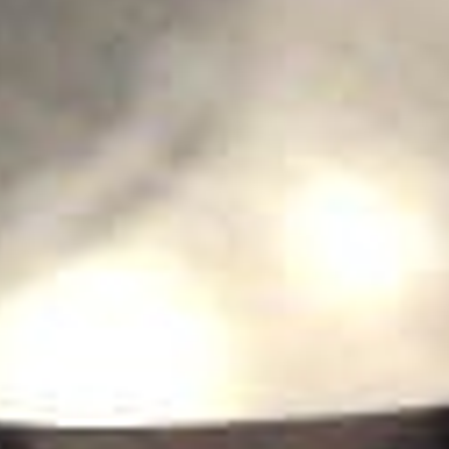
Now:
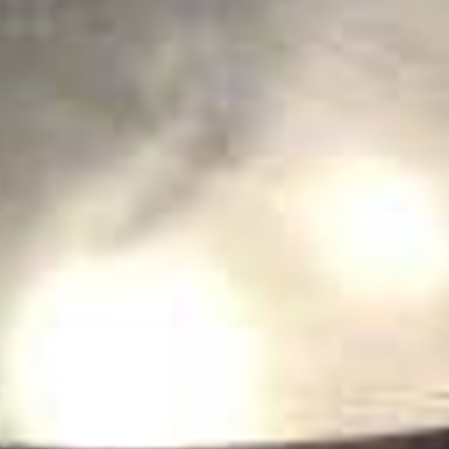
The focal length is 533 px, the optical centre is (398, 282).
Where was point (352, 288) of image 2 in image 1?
[308, 276]
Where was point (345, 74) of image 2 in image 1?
[298, 79]
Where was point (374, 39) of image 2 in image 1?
[323, 46]
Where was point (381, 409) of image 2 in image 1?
[339, 393]
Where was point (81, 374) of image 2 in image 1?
[57, 355]
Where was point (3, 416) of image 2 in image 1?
out of view
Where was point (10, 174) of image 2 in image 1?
out of view
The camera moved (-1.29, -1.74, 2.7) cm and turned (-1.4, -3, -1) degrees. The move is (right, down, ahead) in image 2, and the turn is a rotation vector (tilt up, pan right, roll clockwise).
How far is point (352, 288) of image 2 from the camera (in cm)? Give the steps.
In image 1: (308, 276)
Lens distortion: small
With the camera's turn undone = (308, 276) rotated by (1.4, 3, 1) degrees = (337, 262)
Disparity in y = 262 - 288 = -26 px
Pixels from centre = 262 - 282 = -20 px
Depth = (focal length * move down - pixels from centre * move ahead) / disparity = (533 * (-1.74) - (-20) * 2.7) / (-26) = (-927.42 - (-54)) / (-26) = -873.42 / (-26) = 33.6 cm
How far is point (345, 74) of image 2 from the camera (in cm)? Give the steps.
In image 1: (298, 79)
Lens distortion: too large to triangulate
Depth by eye: about 27.2 cm
